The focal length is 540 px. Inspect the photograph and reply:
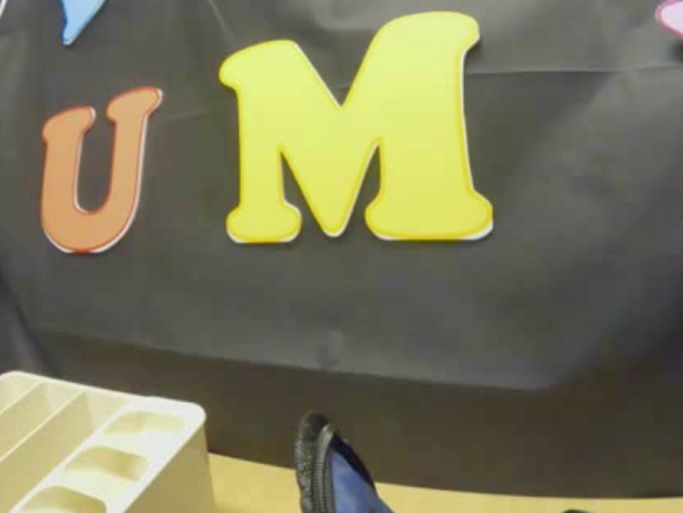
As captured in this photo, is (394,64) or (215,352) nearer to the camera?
(394,64)

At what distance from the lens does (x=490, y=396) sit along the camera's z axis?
1.798 ft

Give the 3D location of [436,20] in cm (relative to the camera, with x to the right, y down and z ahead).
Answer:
(10.9, -32.2, 57.2)

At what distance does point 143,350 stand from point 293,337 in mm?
284

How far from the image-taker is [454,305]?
56.5 cm

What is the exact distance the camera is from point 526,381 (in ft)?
1.73

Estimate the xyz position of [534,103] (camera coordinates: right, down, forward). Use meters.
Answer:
(0.200, -0.191, 0.523)

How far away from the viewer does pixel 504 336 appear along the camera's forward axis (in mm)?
538

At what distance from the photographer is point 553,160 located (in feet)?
1.68

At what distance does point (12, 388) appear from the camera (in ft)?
1.93

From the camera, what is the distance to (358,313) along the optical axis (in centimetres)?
61.9

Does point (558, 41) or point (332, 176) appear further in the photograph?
point (332, 176)

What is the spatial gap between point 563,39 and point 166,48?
23.56 inches

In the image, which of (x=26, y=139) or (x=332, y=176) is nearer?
(x=332, y=176)

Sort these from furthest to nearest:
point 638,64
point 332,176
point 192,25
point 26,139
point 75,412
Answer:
point 26,139
point 192,25
point 332,176
point 75,412
point 638,64

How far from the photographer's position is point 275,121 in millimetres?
680

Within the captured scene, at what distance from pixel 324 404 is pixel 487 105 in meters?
0.45

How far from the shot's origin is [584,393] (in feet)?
1.66

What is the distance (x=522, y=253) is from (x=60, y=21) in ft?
3.48

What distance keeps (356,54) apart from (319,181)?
188mm

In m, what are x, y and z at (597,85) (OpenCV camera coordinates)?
(0.262, -0.214, 0.491)

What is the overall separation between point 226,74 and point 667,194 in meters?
0.59

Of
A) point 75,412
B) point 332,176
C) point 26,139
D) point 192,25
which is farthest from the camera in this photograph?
point 26,139
